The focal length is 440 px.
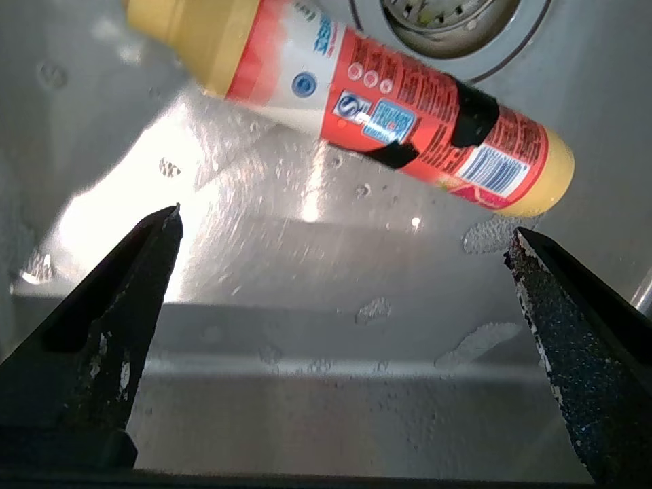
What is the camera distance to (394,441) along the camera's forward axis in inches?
11.67

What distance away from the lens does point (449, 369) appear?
1.165 ft

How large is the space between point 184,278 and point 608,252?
318 millimetres

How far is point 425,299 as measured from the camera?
333mm

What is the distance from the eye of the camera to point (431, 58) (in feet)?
0.861

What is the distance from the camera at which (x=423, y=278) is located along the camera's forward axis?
0.325 metres

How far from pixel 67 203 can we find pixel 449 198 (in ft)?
0.787

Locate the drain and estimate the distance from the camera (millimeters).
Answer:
(454, 28), 268 millimeters

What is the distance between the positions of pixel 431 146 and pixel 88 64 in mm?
180

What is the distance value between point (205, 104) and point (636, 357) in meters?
0.230

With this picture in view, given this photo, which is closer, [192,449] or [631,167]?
[192,449]

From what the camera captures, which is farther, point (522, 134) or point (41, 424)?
point (522, 134)

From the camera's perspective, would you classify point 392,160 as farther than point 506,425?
No

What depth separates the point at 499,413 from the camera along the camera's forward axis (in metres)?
0.336

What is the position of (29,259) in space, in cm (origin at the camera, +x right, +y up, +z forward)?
(-18.1, -0.9, 26.1)

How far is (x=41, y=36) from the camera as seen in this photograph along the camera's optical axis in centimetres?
21.4

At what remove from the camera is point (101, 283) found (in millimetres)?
95

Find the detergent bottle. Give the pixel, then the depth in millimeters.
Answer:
(386, 115), 206 millimeters

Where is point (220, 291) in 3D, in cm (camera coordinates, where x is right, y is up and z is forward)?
(-7.0, -3.1, 29.3)
